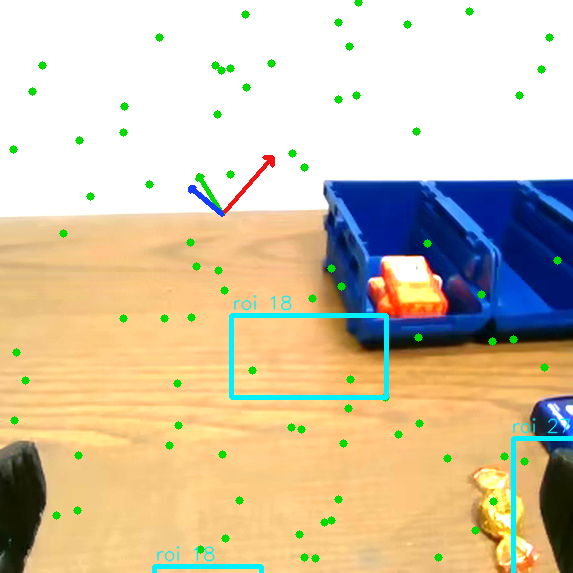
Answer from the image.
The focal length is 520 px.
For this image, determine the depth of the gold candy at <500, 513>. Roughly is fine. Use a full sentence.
The gold candy at <500, 513> appears at a camera distance of 11 in.

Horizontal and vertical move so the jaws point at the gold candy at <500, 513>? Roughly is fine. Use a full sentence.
The horizontal and vertical correction to target the gold candy at <500, 513> is 4 in to the right and 6 in down.

